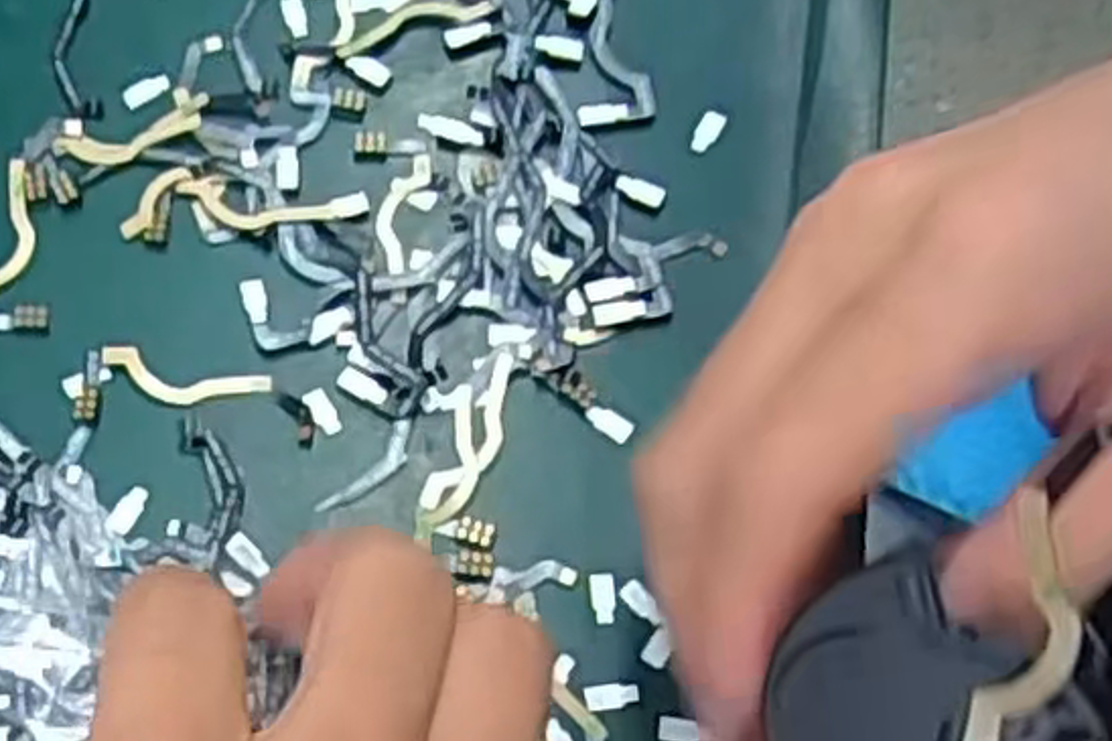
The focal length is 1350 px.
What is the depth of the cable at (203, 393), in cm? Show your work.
Edges: (62, 384), (312, 410)
Real size ≈ 5.5 cm
Apparent size = √((312 - 62)² + (410 - 384)²) = 251 px
Depth = focal length · real size / apparent size = 1350 · 5.5 / 251 = 29.6 cm
